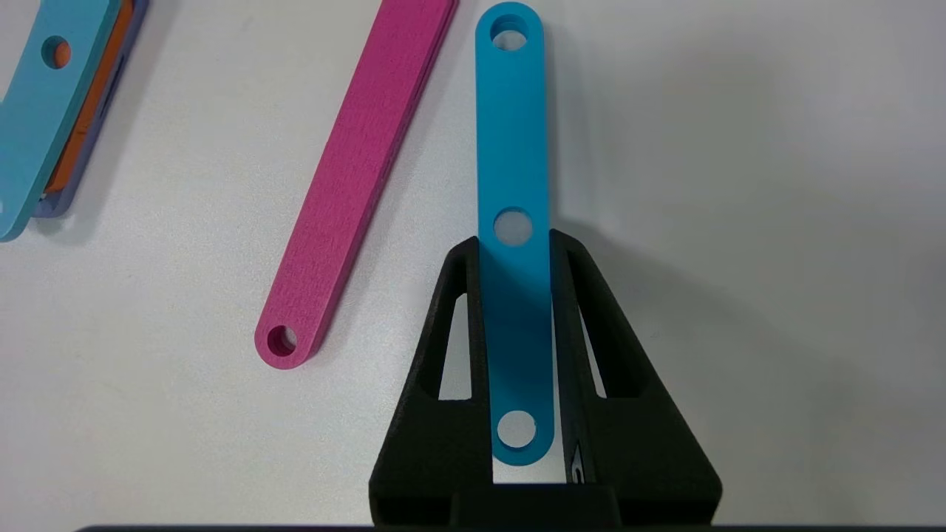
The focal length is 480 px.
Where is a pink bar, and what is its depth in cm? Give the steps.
Position in the image: (313, 246)
Endpoints: (318, 165), (381, 190)
Size in the image = √((381 - 318)² + (190 - 165)²) = 68 px
Real size ≈ 2.0 cm
Depth = focal length · real size / size in the image = 480 · 2.0 / 68 = 14.1 cm
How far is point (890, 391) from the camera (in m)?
0.129
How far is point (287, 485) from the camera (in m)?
0.147
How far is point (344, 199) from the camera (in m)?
0.136
